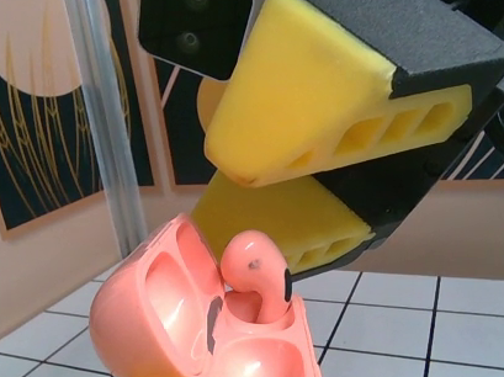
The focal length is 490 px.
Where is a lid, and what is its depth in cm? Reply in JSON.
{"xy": [155, 309], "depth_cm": 7.9}
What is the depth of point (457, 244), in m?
0.67
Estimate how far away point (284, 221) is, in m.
0.15
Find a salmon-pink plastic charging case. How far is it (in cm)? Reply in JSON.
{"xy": [169, 330], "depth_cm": 7.9}
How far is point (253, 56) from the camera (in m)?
0.10
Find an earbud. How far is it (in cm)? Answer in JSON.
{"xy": [252, 263], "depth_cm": 9.4}
